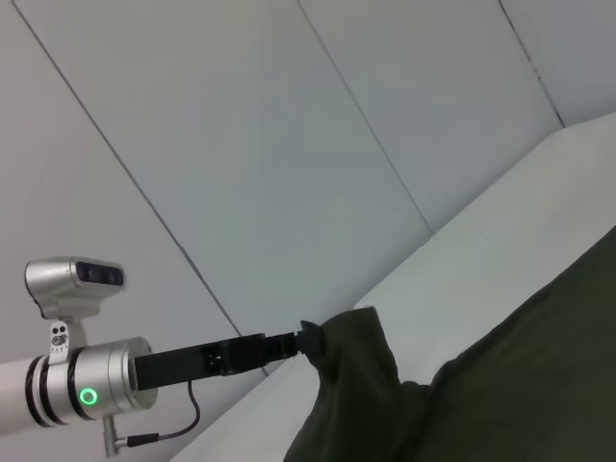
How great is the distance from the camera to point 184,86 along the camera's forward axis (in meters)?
0.86

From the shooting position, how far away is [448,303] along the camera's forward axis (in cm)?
72.6

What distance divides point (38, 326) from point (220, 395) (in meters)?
0.27

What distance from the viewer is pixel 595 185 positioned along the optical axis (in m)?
0.79

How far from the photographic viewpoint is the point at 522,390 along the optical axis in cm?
48.2

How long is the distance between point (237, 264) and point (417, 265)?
28.2cm

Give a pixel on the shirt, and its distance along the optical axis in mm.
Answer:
(539, 366), 499 mm

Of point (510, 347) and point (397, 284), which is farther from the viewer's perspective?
point (397, 284)

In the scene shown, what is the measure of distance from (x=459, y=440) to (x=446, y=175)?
0.67 meters

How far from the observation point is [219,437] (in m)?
0.77

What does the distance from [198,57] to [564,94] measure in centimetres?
69.4

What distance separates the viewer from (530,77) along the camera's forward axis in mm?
1138

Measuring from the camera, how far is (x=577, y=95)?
1103 mm

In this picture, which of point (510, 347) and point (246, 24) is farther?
point (246, 24)

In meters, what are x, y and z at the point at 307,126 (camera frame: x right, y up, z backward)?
(-0.010, 0.175, -0.947)

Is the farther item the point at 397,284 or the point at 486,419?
the point at 397,284

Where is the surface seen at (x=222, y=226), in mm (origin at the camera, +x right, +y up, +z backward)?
(-137, 11, -882)

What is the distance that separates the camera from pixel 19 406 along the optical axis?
439 millimetres
